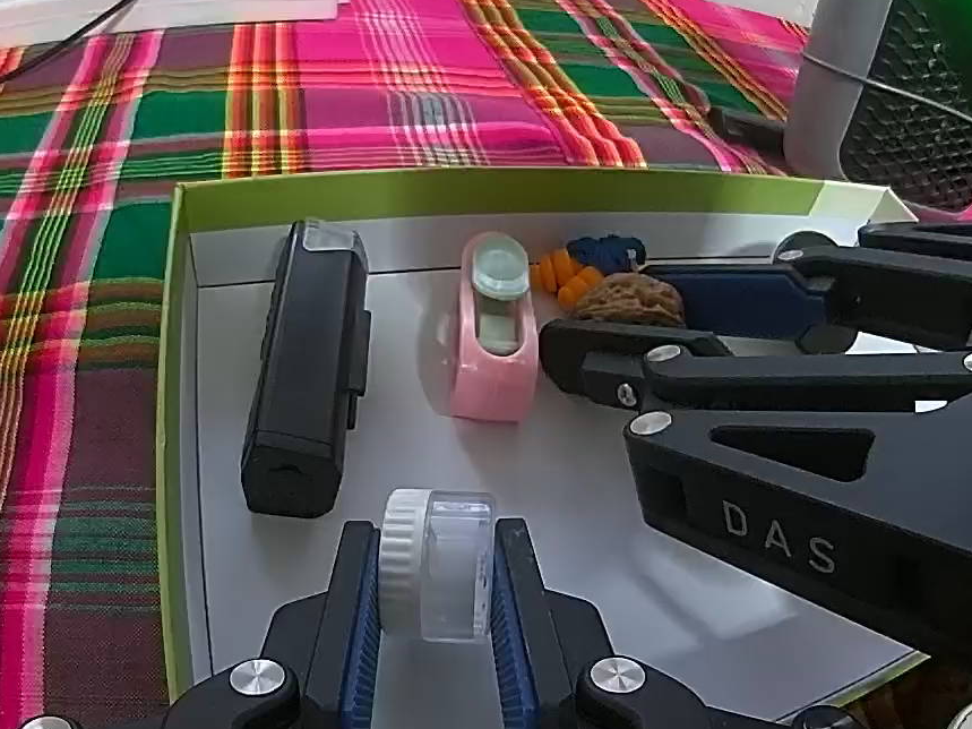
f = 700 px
<question>From this photo, how wide is the pink clip at (491, 384)? Reply in plain English.</question>
<answer>The pink clip at (491, 384) is approximately 0.018 meters in width.</answer>
